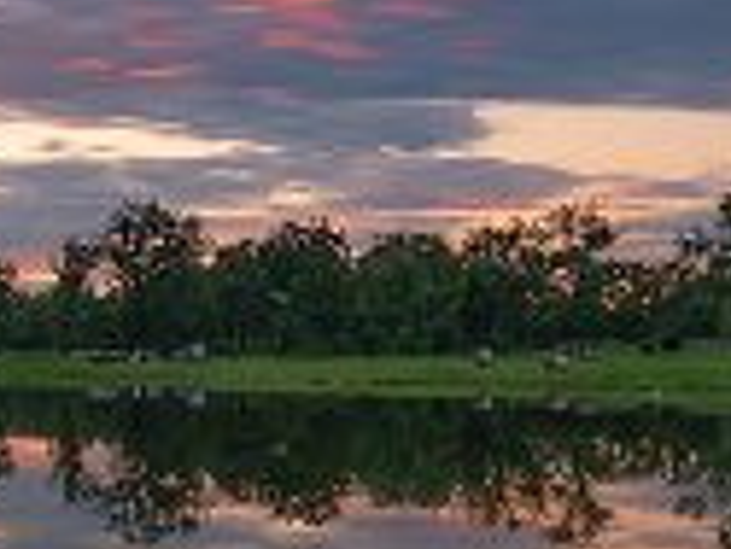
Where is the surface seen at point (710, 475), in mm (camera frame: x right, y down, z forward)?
(6163, 3777, 41819)

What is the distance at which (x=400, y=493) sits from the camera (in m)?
36.2

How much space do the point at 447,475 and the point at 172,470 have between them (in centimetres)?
528

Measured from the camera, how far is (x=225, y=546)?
2699 centimetres

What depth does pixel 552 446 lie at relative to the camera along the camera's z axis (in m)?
51.4

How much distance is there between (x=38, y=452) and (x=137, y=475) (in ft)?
30.3

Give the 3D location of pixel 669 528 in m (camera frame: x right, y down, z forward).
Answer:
(4.04, 3.54, 30.97)

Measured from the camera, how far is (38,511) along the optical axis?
32125 millimetres

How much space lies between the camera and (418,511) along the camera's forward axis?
108 ft

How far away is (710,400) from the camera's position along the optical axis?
275 feet

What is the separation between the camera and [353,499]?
1374 inches

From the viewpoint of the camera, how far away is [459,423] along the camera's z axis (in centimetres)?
6430

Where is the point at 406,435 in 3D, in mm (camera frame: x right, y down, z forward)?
(956, 4196, 56747)
